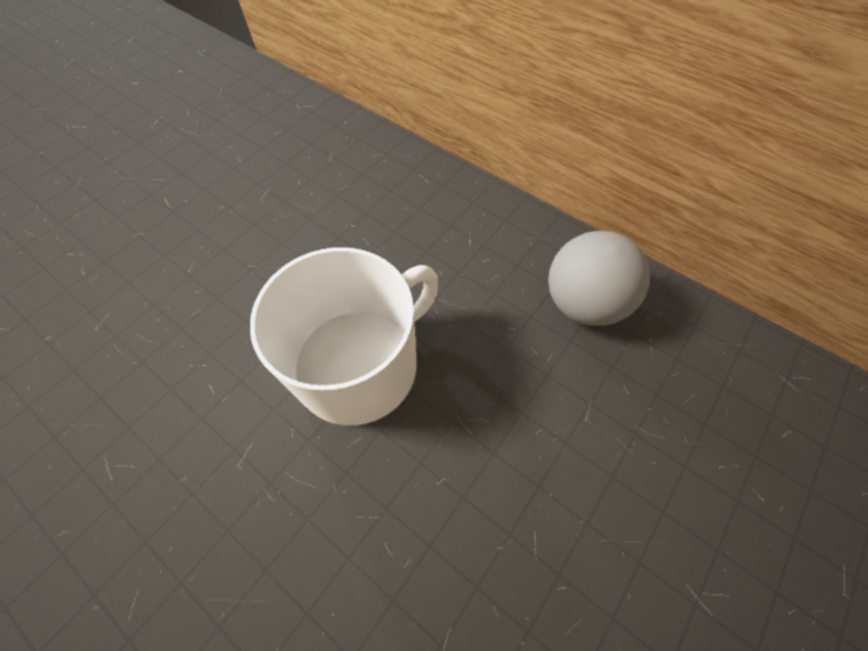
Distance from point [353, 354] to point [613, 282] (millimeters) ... 184
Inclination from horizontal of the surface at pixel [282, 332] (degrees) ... 89
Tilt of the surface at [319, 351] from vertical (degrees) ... 90
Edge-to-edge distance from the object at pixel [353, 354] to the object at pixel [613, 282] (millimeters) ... 80
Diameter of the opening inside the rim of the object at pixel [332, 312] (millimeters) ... 86
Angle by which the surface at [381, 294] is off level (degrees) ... 89
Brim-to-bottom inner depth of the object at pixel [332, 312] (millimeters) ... 75
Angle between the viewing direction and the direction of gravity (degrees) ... 28
